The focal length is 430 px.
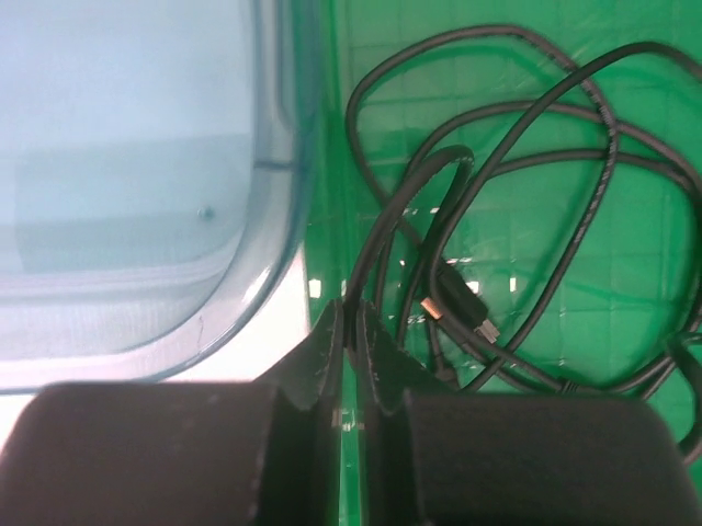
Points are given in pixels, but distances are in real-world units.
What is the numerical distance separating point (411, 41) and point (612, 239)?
0.141 meters

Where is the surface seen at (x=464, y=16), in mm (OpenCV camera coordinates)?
(54, -122, 206)

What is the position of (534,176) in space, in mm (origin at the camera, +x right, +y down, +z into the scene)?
(91, -46, 212)

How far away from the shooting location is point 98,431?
0.103 ft

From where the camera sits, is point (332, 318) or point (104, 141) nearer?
point (332, 318)

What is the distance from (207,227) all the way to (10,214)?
0.369 feet

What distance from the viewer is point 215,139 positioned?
0.220m

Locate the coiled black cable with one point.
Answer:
[408,214]

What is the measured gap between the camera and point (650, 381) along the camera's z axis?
8.66 inches

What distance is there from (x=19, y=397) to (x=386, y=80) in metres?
0.267

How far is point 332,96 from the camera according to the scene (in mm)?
213

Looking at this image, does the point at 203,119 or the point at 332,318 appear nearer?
the point at 332,318

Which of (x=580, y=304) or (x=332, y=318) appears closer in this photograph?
(x=332, y=318)

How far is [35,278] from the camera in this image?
0.760ft

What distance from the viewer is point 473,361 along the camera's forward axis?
8.74 inches

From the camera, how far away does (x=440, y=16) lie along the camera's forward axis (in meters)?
0.207

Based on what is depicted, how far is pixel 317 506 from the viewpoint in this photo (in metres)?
0.069

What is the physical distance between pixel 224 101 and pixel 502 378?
0.662ft
